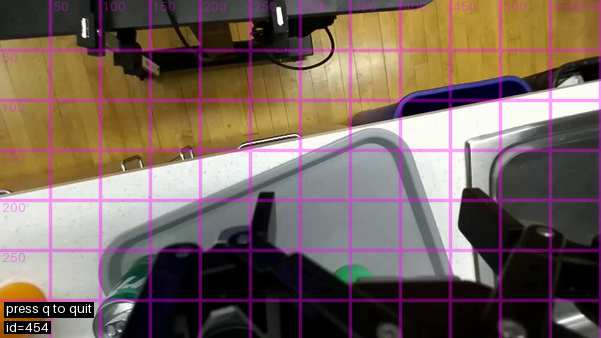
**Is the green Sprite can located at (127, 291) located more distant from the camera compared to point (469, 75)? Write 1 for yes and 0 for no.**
0

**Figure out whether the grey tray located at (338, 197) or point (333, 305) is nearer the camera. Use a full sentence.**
Of point (333, 305) and the grey tray located at (338, 197), the shallower in depth is point (333, 305).

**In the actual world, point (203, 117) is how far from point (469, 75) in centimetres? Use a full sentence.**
The actual distance between point (203, 117) and point (469, 75) is close to 106.6 cm.

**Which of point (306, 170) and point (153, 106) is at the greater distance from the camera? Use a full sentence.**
Between point (153, 106) and point (306, 170), the one that lies farther from the camera is point (153, 106).

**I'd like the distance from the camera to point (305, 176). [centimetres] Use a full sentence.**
Point (305, 176) lies at roughly 44.2 cm from the camera.

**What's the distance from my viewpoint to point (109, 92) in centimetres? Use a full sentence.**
From the viewpoint of this photo, point (109, 92) is 118.1 cm away.

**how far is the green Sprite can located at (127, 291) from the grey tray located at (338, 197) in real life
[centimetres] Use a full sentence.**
A straight line from the grey tray located at (338, 197) to the green Sprite can located at (127, 291) would be 26.0 cm long.

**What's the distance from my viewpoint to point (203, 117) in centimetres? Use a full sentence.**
Looking through the camera, point (203, 117) is about 124.4 cm away.

